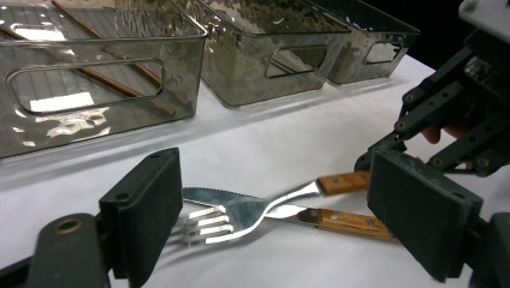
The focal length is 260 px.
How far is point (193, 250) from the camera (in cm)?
15.1
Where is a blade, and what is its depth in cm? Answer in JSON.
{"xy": [205, 196], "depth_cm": 17.6}
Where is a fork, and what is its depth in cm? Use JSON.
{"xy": [217, 225], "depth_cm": 16.4}
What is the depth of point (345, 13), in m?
0.47
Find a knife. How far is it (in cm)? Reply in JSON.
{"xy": [338, 221], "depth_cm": 18.0}
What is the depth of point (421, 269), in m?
0.18
